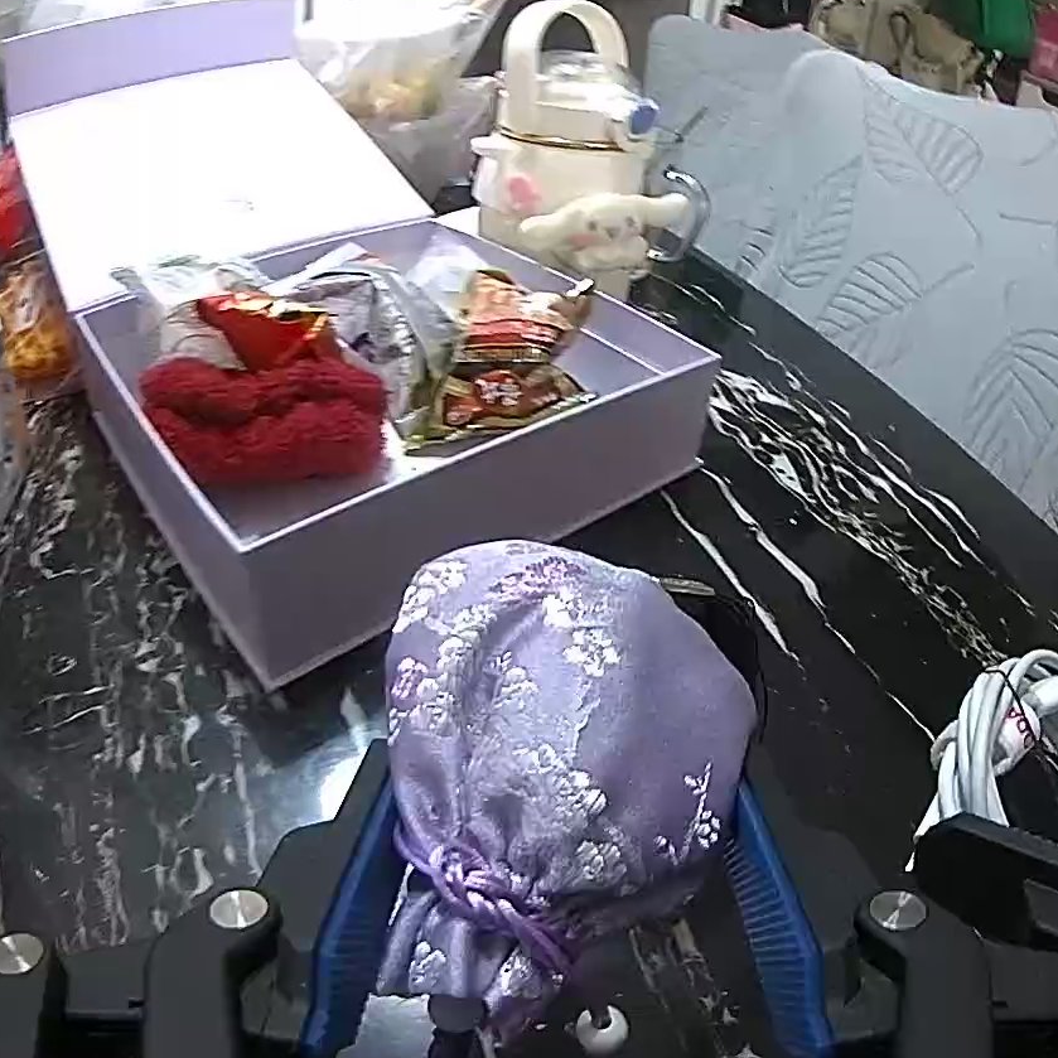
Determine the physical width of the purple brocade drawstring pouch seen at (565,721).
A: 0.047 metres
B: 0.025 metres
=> A
